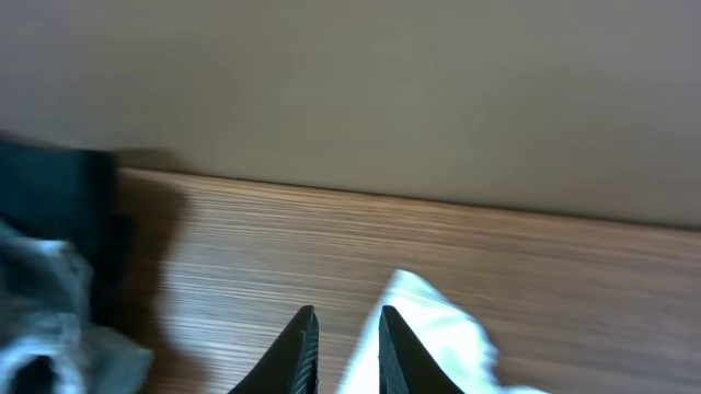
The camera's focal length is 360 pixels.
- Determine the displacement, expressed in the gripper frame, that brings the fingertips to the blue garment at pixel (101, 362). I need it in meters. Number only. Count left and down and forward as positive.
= [0.122, 0.076, 0.048]
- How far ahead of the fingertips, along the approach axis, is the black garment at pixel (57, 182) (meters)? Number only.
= 0.113
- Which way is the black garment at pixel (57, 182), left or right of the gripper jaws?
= left
